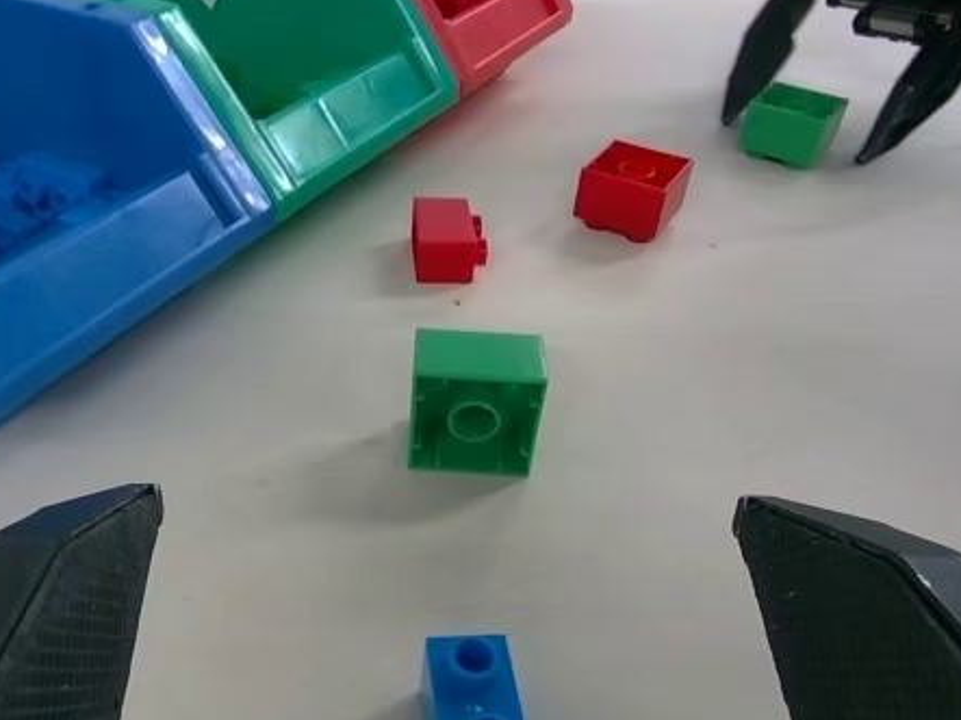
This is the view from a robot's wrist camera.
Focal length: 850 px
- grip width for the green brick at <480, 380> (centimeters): 3.2
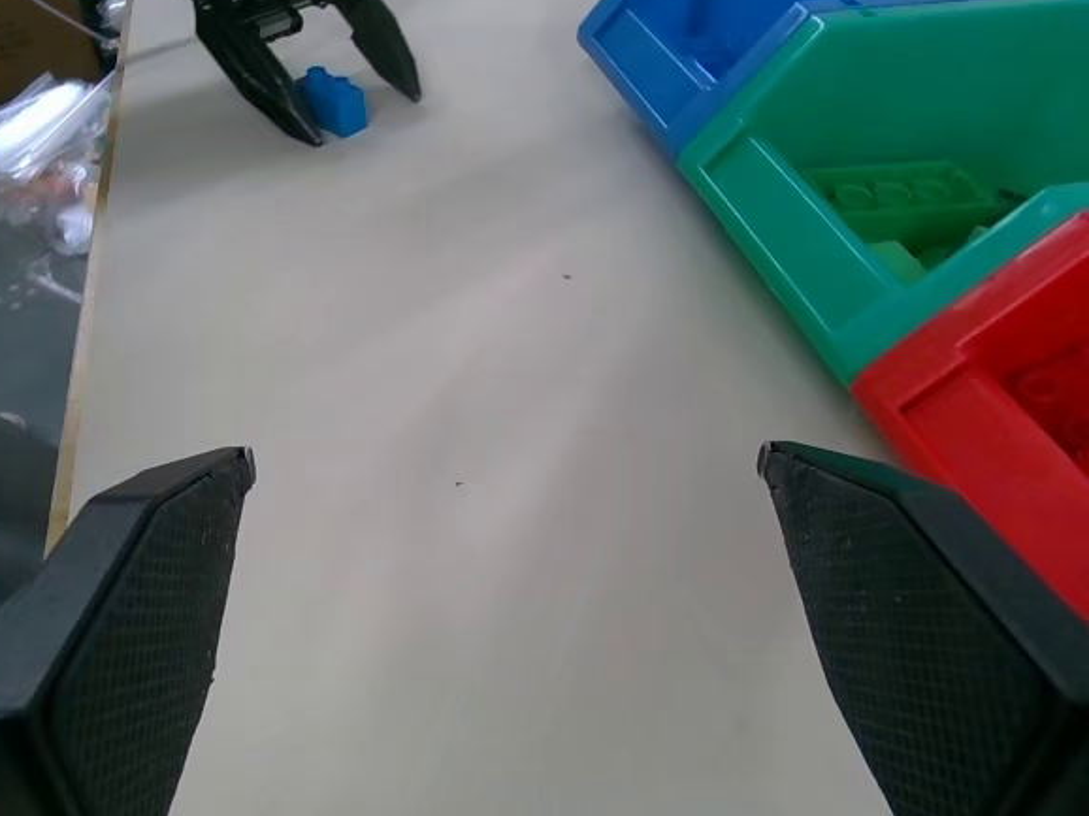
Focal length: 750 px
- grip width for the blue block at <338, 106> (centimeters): 2.5
